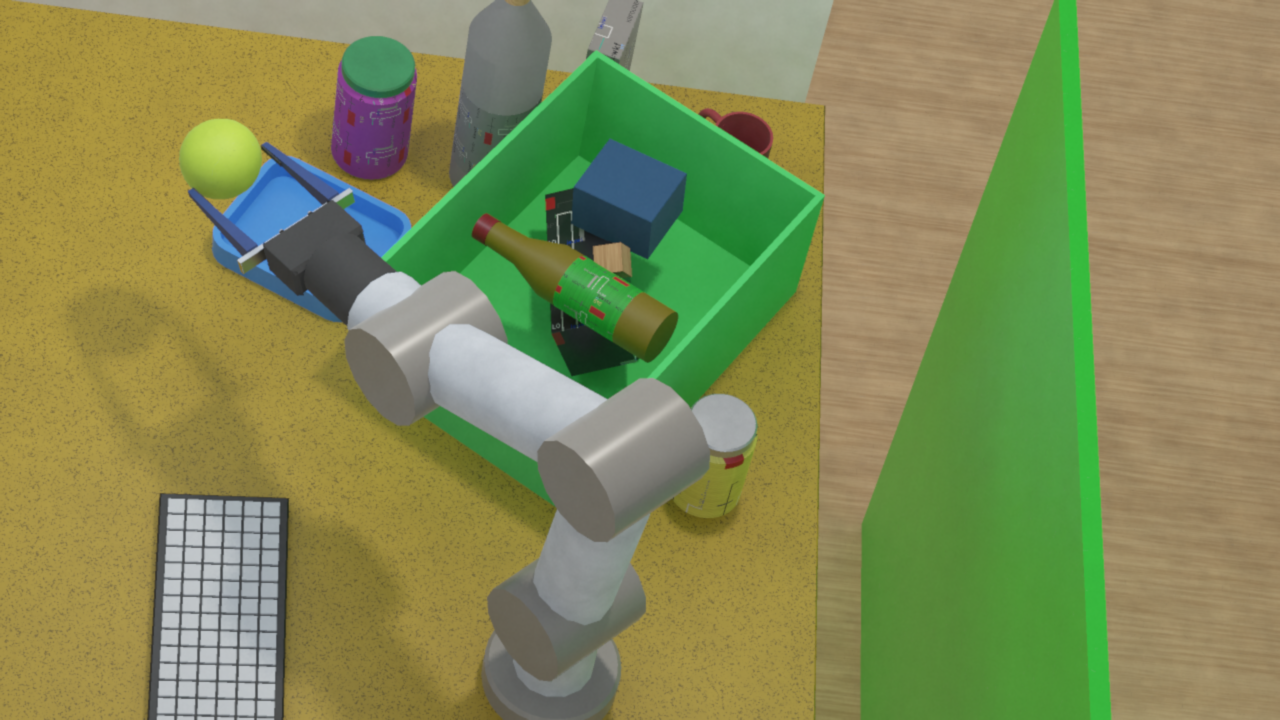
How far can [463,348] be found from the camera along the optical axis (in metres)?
2.75

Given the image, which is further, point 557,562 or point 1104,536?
point 1104,536

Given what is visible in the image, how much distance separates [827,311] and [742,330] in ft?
4.01

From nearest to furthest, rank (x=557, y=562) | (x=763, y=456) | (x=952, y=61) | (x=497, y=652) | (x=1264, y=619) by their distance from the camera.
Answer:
1. (x=557, y=562)
2. (x=497, y=652)
3. (x=763, y=456)
4. (x=1264, y=619)
5. (x=952, y=61)

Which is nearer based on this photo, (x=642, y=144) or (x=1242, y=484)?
(x=642, y=144)

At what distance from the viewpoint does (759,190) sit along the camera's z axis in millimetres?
3258

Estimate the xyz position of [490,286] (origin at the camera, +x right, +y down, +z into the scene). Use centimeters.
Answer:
(-16.1, -7.9, 328.8)

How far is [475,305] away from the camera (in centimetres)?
279.8

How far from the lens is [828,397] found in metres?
4.36

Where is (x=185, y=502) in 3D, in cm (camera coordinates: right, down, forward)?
(-45.7, 14.3, 306.3)

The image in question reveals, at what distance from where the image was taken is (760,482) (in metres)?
3.19

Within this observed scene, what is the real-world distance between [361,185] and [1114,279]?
1.58 meters

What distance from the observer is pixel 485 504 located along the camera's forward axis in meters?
3.13

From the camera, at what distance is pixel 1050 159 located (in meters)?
3.29

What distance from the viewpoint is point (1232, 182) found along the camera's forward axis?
4.70 meters

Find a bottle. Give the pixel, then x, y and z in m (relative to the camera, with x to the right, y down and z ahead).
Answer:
(584, 289), at (-0.056, -0.072, 3.097)

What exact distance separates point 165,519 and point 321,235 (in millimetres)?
357

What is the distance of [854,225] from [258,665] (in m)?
1.80
